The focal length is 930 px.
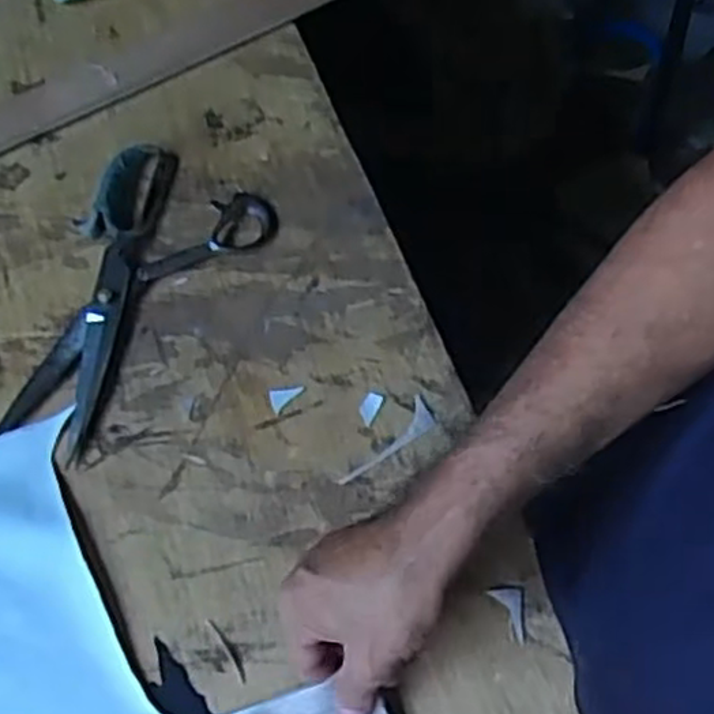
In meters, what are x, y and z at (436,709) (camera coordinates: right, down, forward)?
(0.046, 0.201, 0.516)

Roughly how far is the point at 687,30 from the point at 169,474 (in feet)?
5.191

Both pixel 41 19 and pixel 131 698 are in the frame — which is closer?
pixel 131 698

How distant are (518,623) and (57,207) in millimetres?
432

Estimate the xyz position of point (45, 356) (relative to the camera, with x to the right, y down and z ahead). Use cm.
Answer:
(-20.5, 0.0, 62.1)

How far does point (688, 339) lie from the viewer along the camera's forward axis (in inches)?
16.30

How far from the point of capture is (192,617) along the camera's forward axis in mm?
541

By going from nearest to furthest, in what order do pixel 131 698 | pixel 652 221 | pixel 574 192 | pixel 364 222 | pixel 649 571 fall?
pixel 649 571 → pixel 652 221 → pixel 131 698 → pixel 364 222 → pixel 574 192

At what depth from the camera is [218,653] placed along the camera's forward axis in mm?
532

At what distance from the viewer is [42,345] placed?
2.054 feet

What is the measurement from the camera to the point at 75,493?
57.9cm

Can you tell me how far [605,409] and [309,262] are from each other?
28.7 cm

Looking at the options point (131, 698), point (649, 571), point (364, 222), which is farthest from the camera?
point (364, 222)

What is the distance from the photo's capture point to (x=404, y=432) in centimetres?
59.5

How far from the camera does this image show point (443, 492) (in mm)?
440

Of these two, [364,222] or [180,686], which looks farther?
[364,222]

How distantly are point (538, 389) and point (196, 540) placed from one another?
246 mm

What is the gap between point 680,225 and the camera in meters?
0.405

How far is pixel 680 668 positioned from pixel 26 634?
38.1 cm

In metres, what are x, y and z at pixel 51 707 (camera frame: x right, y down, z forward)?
(-0.173, 0.200, 0.523)

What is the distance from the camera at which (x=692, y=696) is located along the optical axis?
12.69 inches

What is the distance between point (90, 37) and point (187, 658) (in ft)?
1.616

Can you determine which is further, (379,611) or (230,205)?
(230,205)
